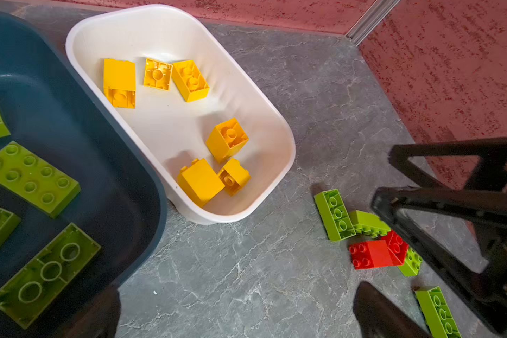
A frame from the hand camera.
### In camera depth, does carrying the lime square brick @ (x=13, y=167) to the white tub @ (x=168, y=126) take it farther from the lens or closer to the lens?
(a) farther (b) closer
(a)

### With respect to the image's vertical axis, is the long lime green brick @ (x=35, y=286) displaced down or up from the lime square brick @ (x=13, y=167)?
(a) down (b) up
(a)

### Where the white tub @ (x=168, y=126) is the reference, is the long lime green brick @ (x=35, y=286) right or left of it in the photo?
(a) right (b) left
(b)

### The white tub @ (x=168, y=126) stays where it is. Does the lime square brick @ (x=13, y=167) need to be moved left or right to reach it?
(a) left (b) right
(b)

